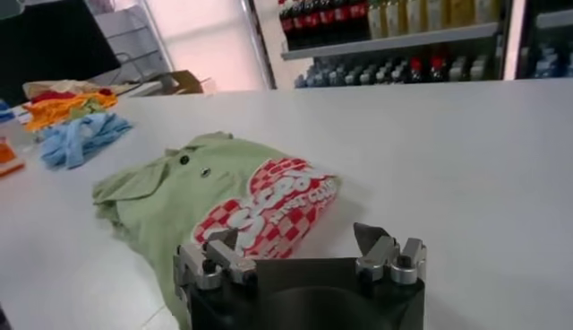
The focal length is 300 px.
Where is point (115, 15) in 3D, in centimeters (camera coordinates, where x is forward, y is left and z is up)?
(275.9, 164.0, 142.9)

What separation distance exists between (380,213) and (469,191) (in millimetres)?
85

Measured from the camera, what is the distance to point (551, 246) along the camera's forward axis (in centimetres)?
21.2

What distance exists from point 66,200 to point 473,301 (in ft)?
1.963

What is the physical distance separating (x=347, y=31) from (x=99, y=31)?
1.179 meters

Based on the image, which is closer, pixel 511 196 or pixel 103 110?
pixel 511 196

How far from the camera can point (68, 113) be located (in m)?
1.031

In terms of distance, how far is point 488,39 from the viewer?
1139 millimetres

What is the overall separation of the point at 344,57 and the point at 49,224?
56.03 inches

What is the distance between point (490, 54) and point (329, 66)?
711 millimetres

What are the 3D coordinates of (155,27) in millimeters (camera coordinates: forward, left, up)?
(2822, 1288, 1348)

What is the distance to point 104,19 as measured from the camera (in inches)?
106.46

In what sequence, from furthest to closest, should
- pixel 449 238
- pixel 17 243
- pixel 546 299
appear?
pixel 17 243, pixel 449 238, pixel 546 299

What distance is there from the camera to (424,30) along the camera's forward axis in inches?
42.93

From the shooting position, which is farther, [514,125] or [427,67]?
[427,67]

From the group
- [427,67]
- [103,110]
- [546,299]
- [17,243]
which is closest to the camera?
[546,299]

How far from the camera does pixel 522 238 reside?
222 mm

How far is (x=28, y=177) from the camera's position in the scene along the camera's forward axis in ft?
2.178

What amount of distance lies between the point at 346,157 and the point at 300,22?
3.736ft

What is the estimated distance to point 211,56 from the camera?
104.67 inches

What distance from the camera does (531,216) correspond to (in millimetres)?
236

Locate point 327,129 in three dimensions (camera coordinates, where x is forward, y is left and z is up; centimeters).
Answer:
(46.6, -5.8, 6.1)
